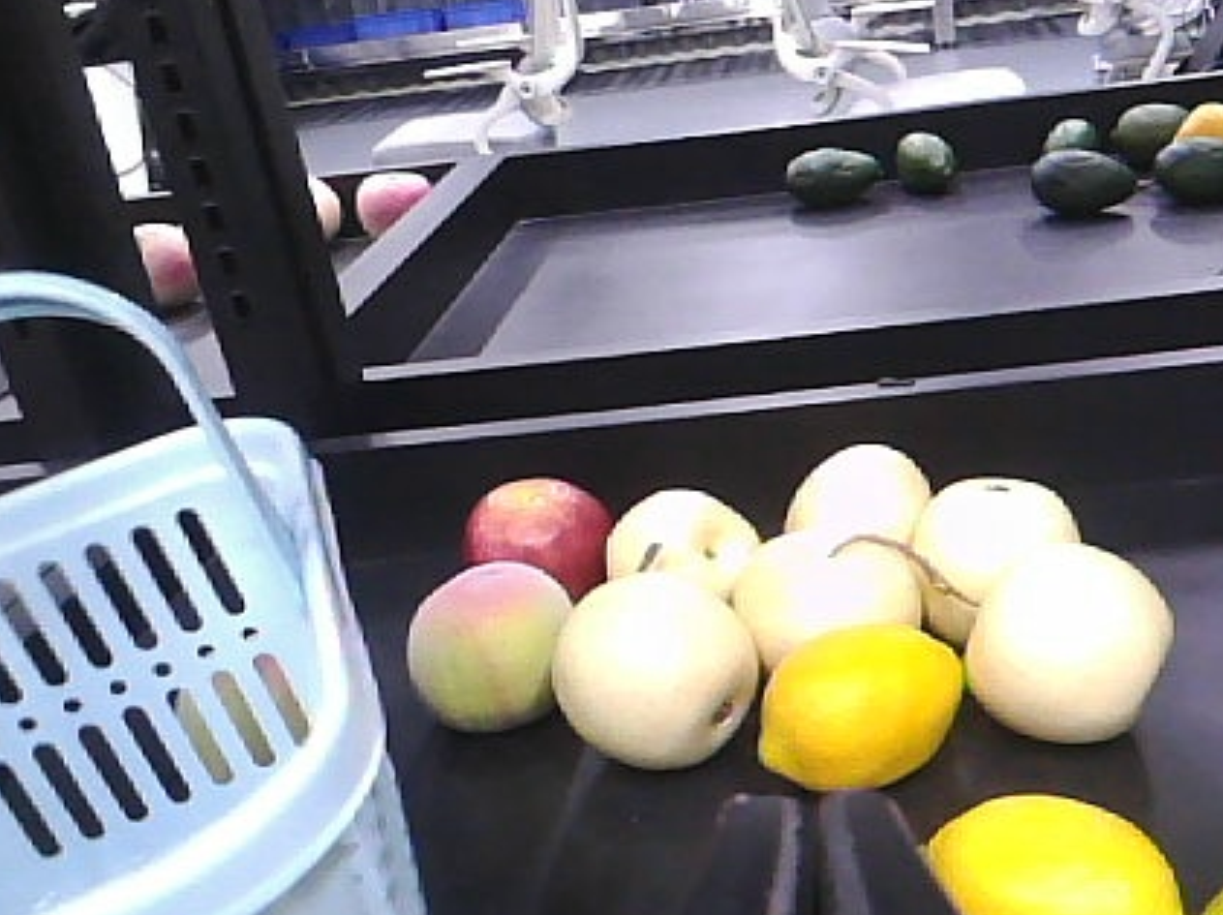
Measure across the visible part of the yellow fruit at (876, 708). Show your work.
Actual span ≈ 7.9 cm
Opposite edges: (762, 708), (957, 708)
Span in pixels = 957 - 762 = 195 px
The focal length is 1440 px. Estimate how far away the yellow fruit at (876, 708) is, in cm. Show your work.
Depth = focal length * actual span / span in pixels = 1440 * 7.9 / 195 = 58.3 cm
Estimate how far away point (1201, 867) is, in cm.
52.0
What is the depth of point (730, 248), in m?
1.385
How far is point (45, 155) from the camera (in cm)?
82.5
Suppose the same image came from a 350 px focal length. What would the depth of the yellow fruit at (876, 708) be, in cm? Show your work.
Depth = focal length * actual span / span in pixels = 350 * 7.9 / 195 = 14.2 cm
